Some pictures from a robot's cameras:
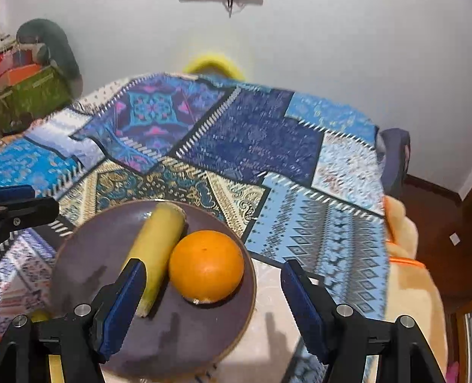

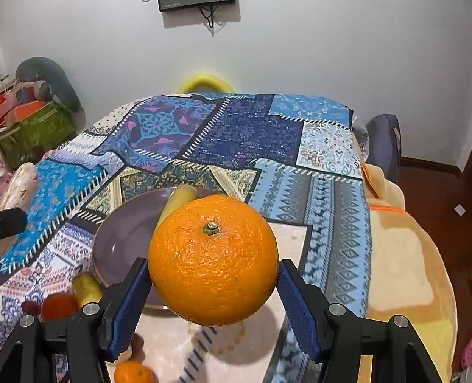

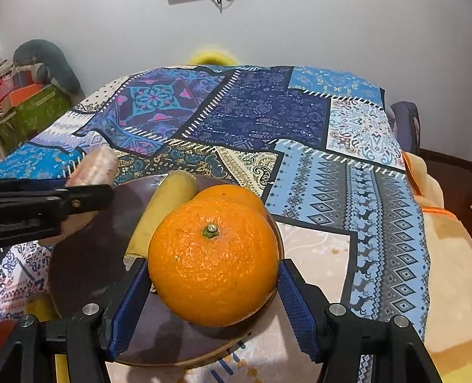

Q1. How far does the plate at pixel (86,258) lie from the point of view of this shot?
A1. 16.4 cm

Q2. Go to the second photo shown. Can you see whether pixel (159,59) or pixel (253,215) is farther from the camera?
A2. pixel (159,59)

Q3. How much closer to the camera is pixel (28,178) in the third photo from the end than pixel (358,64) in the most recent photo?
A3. 74.1 cm

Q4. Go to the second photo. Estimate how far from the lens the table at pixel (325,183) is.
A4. 36.2 cm

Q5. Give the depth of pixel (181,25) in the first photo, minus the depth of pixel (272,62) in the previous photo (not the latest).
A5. -17.1 cm

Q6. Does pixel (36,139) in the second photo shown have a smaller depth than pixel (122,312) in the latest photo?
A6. no

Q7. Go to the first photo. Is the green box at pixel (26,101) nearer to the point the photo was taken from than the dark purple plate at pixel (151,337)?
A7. no

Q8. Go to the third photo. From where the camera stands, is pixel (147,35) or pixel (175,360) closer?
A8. pixel (175,360)

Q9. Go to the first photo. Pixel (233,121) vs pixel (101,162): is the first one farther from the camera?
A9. yes

